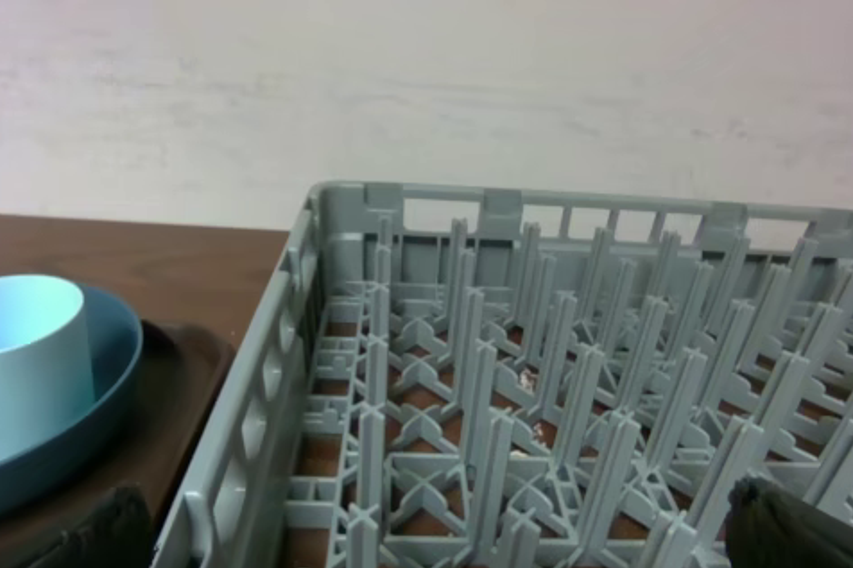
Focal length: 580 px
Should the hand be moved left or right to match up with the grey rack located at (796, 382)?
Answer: Right
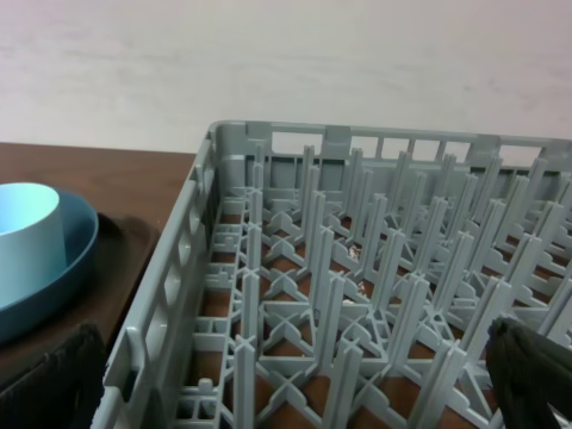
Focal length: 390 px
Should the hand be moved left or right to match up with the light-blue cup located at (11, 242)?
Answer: Left
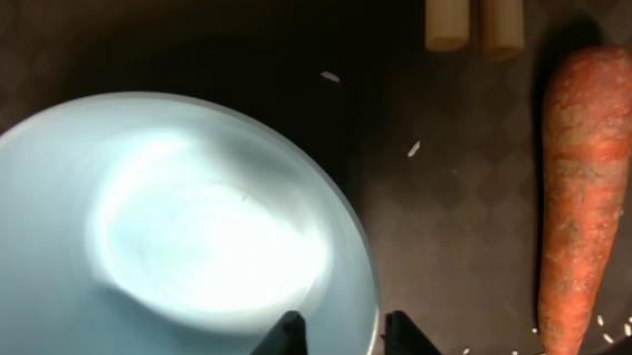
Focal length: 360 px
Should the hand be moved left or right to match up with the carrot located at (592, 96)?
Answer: Right
